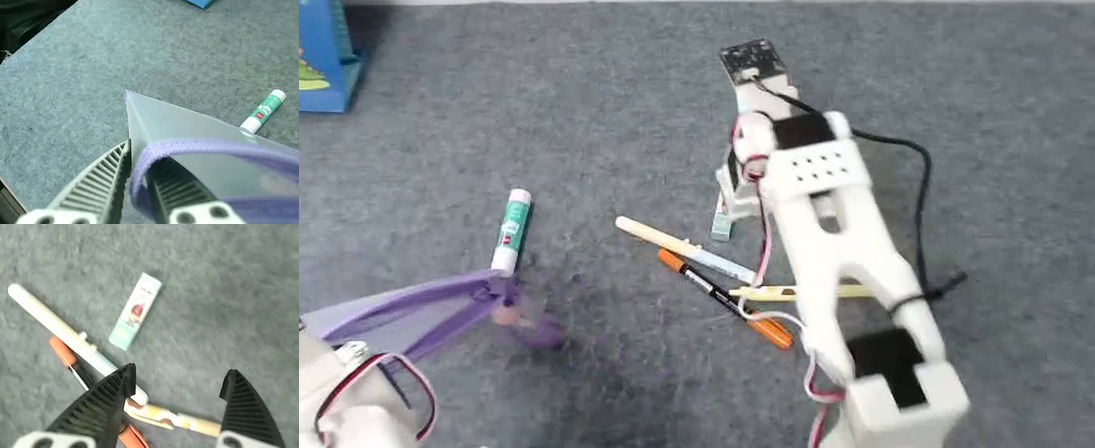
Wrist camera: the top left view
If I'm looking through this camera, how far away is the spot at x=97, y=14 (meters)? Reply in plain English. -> Looking through the camera, the spot at x=97, y=14 is about 0.44 m away.
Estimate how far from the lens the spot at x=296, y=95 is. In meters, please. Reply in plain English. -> The depth of the spot at x=296, y=95 is 0.31 m.
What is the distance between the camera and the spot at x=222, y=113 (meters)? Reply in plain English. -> The depth at the spot at x=222, y=113 is 0.31 m.
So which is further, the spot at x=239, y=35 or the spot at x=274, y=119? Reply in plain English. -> Comparing the spot at x=274, y=119 and the spot at x=239, y=35, the more distant object is the spot at x=239, y=35.
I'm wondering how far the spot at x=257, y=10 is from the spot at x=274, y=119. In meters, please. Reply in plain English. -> The straight-line distance between the spot at x=274, y=119 and the spot at x=257, y=10 is 0.22 m.
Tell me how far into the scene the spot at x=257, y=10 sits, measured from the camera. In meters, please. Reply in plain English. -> Seen from the camera, the spot at x=257, y=10 lies at a depth of 0.39 m.
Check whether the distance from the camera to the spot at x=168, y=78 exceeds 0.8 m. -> nope
